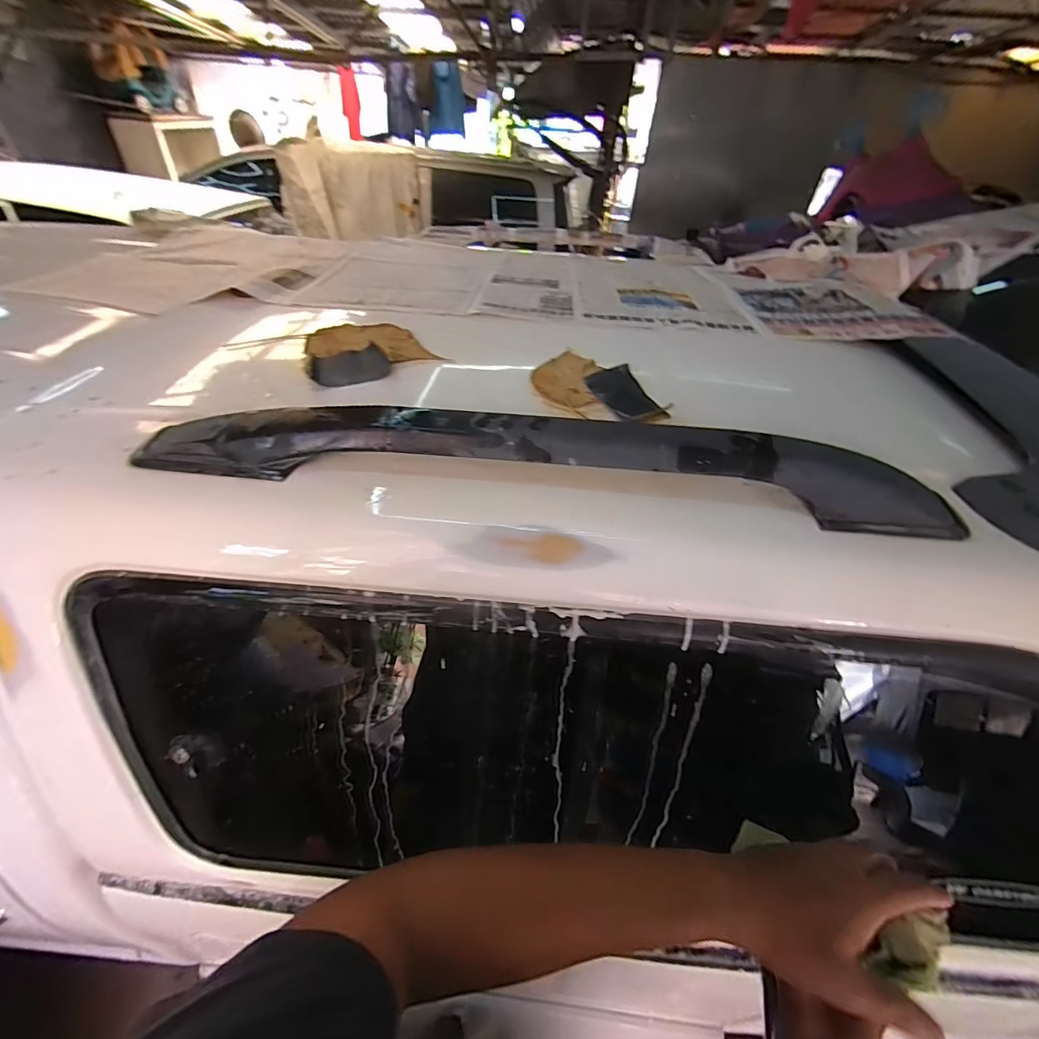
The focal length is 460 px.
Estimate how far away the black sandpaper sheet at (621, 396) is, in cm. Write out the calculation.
Edges: (584, 379), (669, 416)
True size ≈ 11.6 cm
Apparent size = √((669 - 584)² + (416 - 379)²) = 93 px
Distance = focal length · true size / apparent size = 460 · 11.6 / 93 = 57.4 cm
